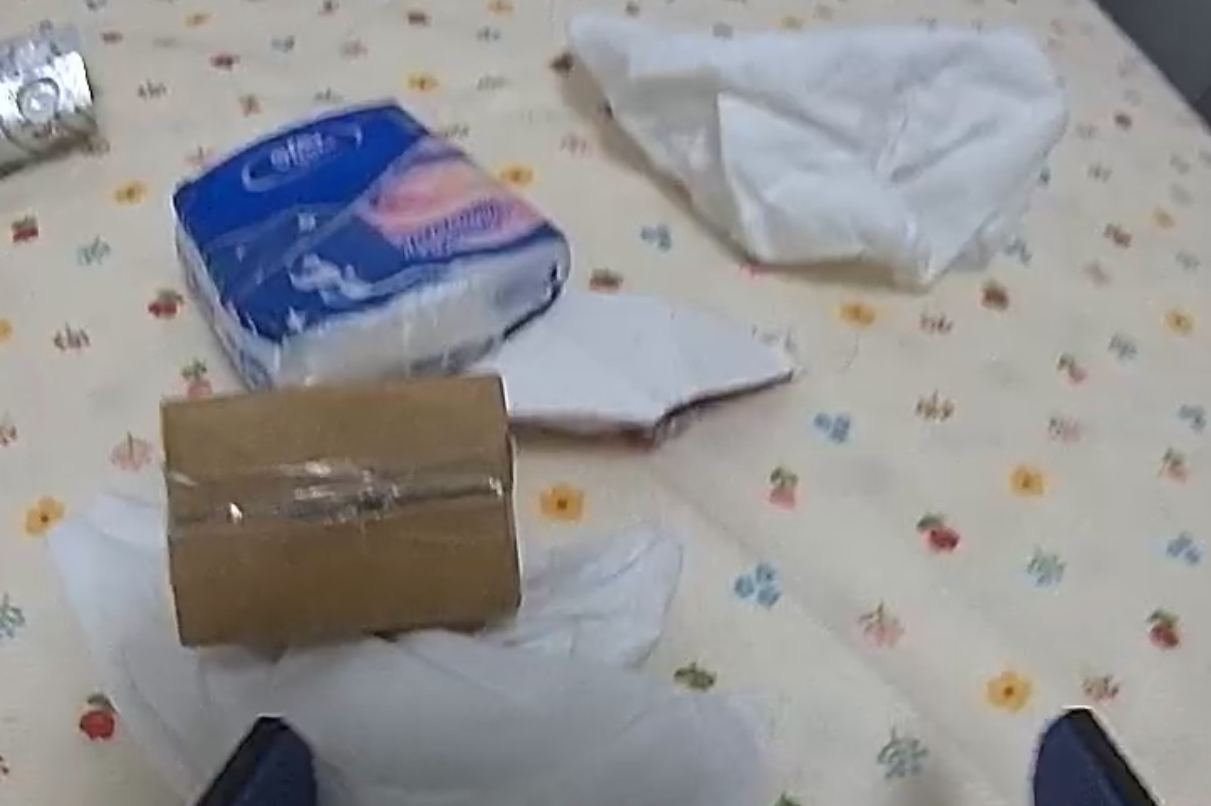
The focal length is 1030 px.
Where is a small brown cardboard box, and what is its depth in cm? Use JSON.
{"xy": [339, 506], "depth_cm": 12.3}
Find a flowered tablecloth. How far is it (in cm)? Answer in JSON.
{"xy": [1087, 418], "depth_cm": 20.5}
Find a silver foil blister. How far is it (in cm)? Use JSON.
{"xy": [9, 108], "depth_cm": 18.8}
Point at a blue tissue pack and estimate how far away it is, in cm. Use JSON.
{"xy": [368, 242], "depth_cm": 15.9}
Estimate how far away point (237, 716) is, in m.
0.12
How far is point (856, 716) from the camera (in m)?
0.15
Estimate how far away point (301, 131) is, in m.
0.19
